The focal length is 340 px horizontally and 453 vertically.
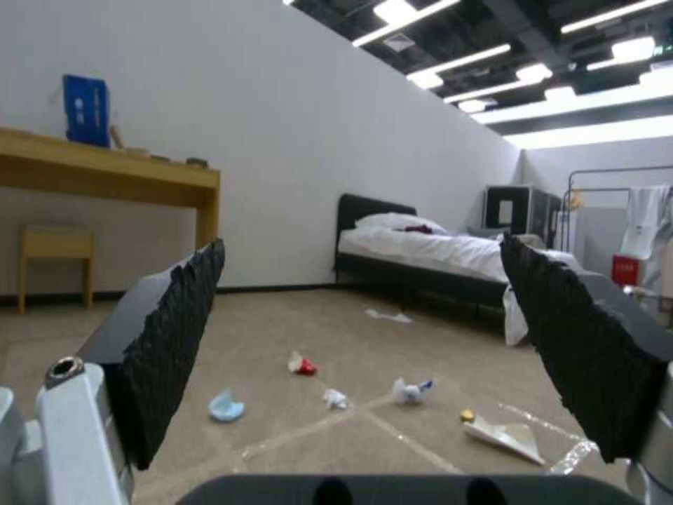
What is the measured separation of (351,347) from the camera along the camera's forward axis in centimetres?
203.2

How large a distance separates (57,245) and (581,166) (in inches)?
288.95

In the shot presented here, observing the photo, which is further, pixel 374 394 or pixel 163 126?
pixel 163 126

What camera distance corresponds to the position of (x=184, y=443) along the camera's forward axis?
3.388ft

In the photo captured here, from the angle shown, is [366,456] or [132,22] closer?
[366,456]

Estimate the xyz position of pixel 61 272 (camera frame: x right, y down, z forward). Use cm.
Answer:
(-187.6, 10.8, 227.5)

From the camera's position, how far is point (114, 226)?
247.2cm

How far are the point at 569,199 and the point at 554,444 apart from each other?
411.4 centimetres

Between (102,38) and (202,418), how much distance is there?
225.2cm

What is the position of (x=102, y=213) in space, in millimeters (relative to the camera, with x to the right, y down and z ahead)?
(-1697, -204, 2423)

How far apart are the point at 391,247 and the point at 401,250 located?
0.399 ft

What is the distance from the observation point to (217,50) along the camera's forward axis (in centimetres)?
286.4

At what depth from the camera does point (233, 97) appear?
9.815 ft

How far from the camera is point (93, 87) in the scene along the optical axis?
2.001 m

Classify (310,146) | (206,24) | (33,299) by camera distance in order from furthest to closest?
1. (310,146)
2. (206,24)
3. (33,299)

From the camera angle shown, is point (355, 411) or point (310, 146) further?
point (310, 146)

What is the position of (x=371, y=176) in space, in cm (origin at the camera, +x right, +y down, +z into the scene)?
(40.3, -69.2, 416.7)

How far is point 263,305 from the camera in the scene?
2.826 meters

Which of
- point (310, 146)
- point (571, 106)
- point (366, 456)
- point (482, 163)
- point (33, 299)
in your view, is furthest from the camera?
point (571, 106)

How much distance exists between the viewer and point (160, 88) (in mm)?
2598

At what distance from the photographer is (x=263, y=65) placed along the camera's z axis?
3.156 metres

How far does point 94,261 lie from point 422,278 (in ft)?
8.379

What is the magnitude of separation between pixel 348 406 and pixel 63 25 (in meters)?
2.541
